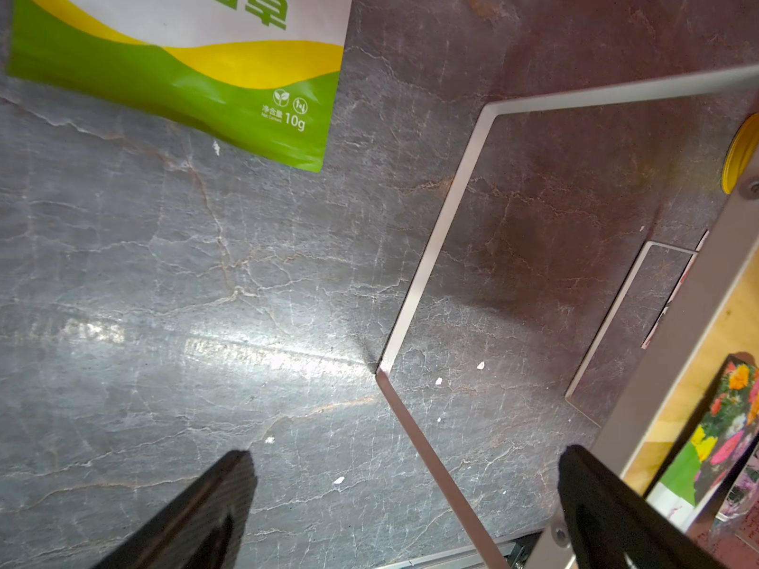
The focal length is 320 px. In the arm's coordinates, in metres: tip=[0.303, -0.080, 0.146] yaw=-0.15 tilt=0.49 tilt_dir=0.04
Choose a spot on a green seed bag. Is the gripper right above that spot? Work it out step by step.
Green seed bag: pixel (189, 63)
Going straight down, the gripper lands at: (307, 292)
Error right in the picture: about -0.040 m
Error up in the picture: about 0.115 m
Picture right, in the arm's axes = (cos(yaw), sin(yaw)) = (cos(-0.15), sin(-0.15)) = (0.989, -0.149)
Picture up, in the arm's axes = (-sin(yaw), cos(yaw)) = (0.149, 0.989)
Move = error right * picture right + error up * picture up = -0.040 * (0.989, -0.149) + 0.115 * (0.149, 0.989) = (-0.022, 0.120) m
Goal = tip + move = (0.303, -0.080) + (-0.022, 0.120) = (0.281, 0.040) m
Distance to move = sqrt((-0.022)^2 + 0.120^2) = 0.122 m
Lined up (within 0.02 m)? 0.122 >= 0.02, so no
